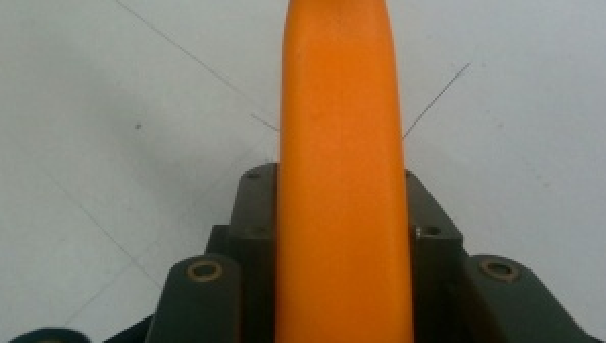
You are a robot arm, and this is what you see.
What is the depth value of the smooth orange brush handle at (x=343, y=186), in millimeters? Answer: 79
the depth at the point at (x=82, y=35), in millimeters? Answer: 236
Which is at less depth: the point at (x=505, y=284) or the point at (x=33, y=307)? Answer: point at (x=505, y=284)
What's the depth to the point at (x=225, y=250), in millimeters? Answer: 82
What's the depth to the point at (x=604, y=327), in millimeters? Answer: 181
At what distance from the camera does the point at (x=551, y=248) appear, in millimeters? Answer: 195
